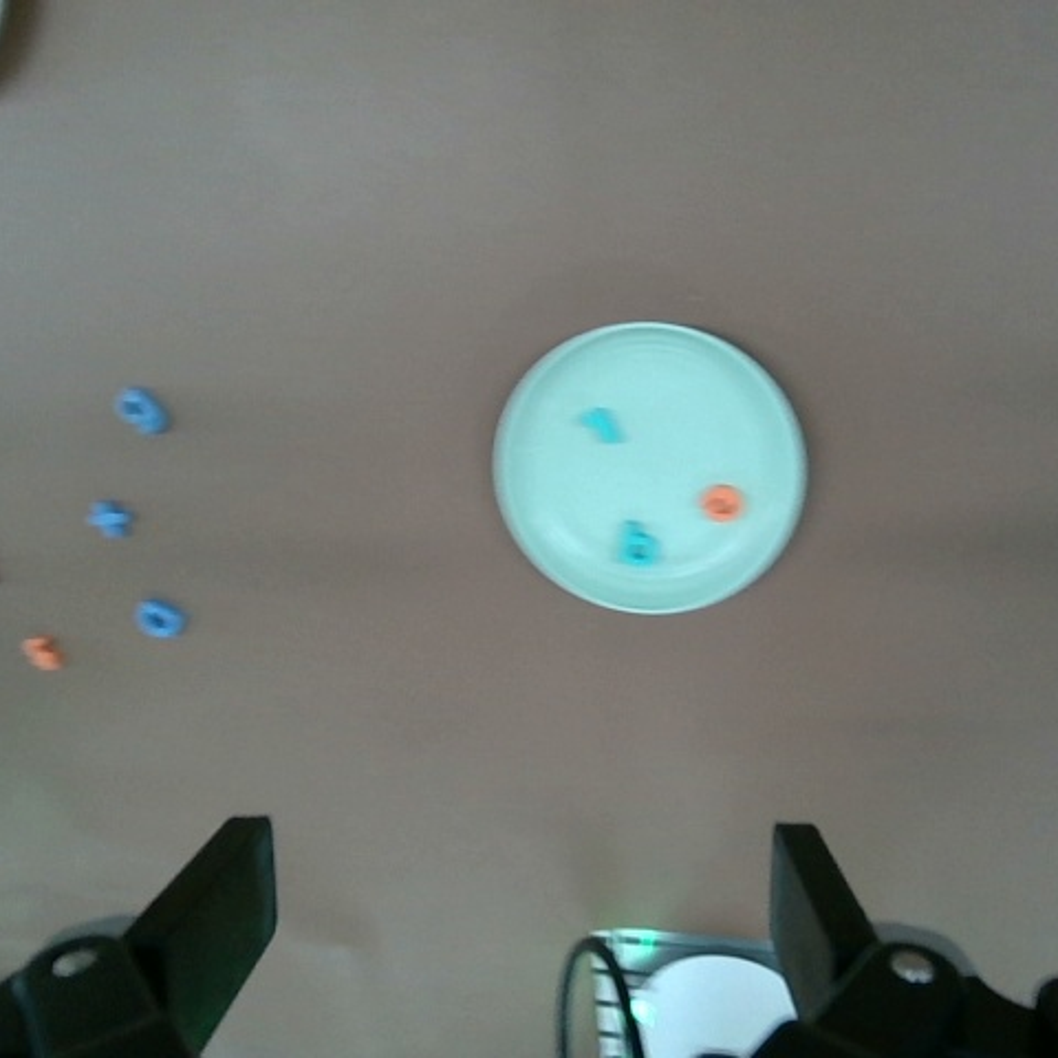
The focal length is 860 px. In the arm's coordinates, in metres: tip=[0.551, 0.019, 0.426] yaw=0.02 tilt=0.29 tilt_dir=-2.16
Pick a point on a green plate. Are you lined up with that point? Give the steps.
Green plate: pixel (649, 373)
Spot straight below the gripper: (673, 401)
Offset right in the image: about -0.017 m
Offset up in the image: about 0.018 m
Image right, in the arm's axes = (cos(yaw), sin(yaw)) = (cos(0.02), sin(0.02)) = (1.000, 0.020)
Image up, in the arm's axes = (-sin(yaw), cos(yaw)) = (-0.020, 1.000)
Move = offset right * image right + offset up * image up = -0.017 * (1.000, 0.020) + 0.018 * (-0.020, 1.000) = (-0.017, 0.018) m
Goal = tip + move = (0.551, 0.019) + (-0.017, 0.018) = (0.534, 0.037) m
Length of the move = sqrt((-0.017)^2 + 0.018^2) = 0.025 m
Lined up (within 0.02 m)? 0.025 >= 0.02, so no
